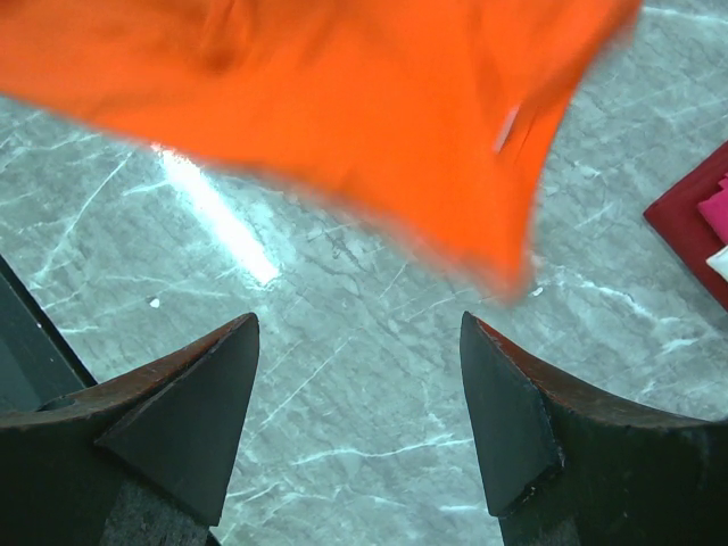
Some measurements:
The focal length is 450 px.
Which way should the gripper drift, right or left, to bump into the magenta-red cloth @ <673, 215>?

Right

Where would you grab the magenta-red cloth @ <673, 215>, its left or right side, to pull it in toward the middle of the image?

Left

